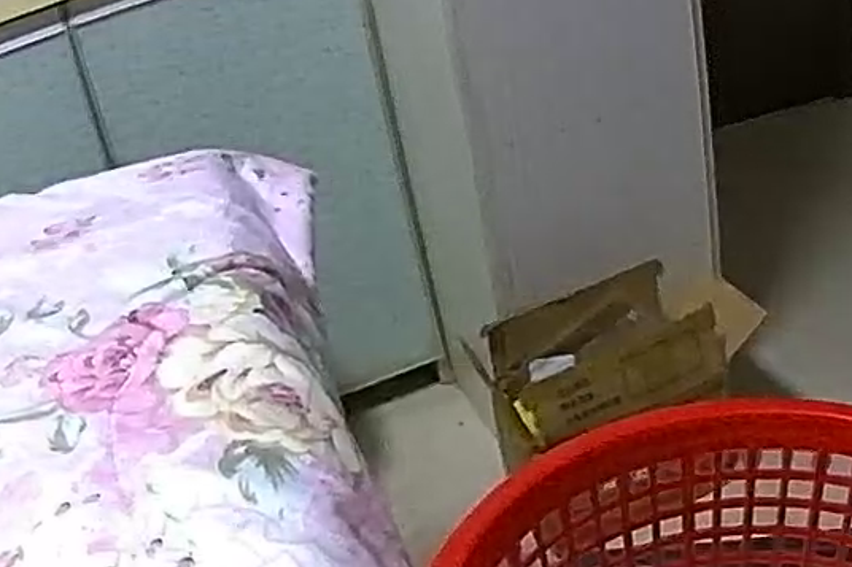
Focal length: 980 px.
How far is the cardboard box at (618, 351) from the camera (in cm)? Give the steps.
Actual span ≈ 34.1 cm
Opposite edges: (494, 395), (755, 303)
Apparent span = sqrt((755 - 494)^2 + (395 - 303)^2) = 277 px
Depth = focal length * actual span / apparent span = 980 * 34.1 / 277 = 120.6 cm
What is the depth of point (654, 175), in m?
1.206
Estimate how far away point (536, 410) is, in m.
1.100
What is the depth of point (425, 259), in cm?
144.5
